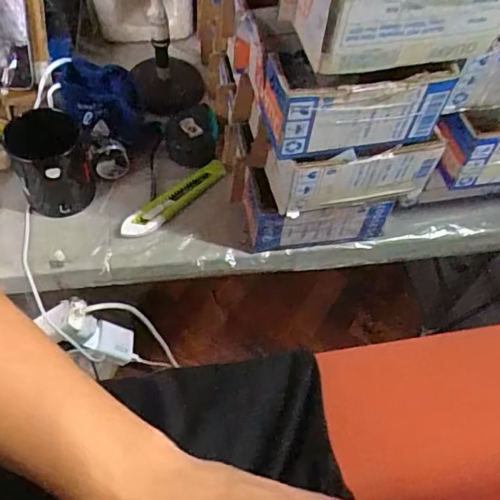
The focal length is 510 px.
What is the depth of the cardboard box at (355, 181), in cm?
51.0
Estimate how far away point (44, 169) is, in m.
0.536
